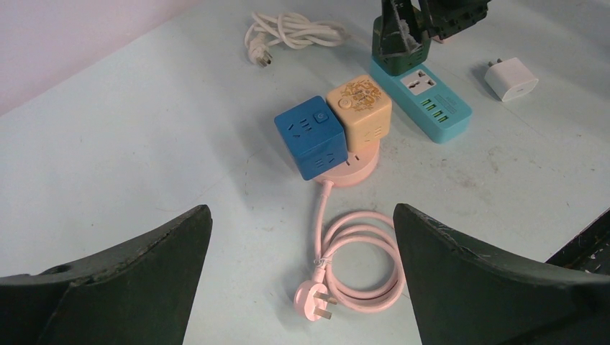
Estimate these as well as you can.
Query: In normalised coordinates running from -1 at the right edge to +1 at the left edge, is the teal power strip seen at (431, 103)'s horizontal coordinate negative or positive?
Result: Negative
Query: Which edge of the photo, right or left, is the teal power strip seen at (431, 103) nearer to?
Result: Right
